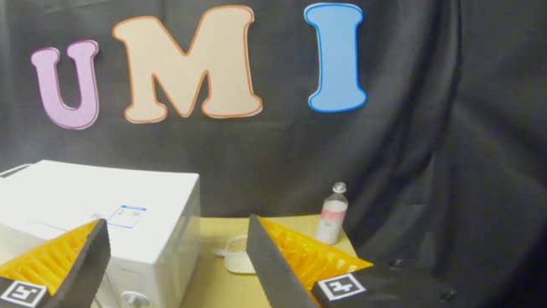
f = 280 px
Does the knob at (136, 299) or the little white cup at (238, 254) sit farther from the camera? Answer in a sentence. Between the little white cup at (238, 254) and the knob at (136, 299), the one that lies farther from the camera is the little white cup.
Determine whether the small bottle at (332, 213) is positioned at a distance of less than 1 m from the camera. Return a boolean. True
Depth estimate for the spot at (264, 119), please. Answer in a sentence. The distance between the lens and the spot at (264, 119) is 0.672 m.
For this image, determine the depth of the spot at (107, 108). Tell me briefly. The depth of the spot at (107, 108) is 0.622 m.
From the camera's point of view, is the microwave at (156, 242) more than 0.16 m away? Return a boolean. True
Which sits further from the lens, the spot at (386, 213) or the spot at (161, 17)? Answer in a sentence. In terms of distance to the camera, between the spot at (161, 17) and the spot at (386, 213) the larger belongs to the spot at (386, 213).
depth of the spot at (58, 145)
Answer in a sentence. From where the picture was taken, the spot at (58, 145) is about 0.650 m away.
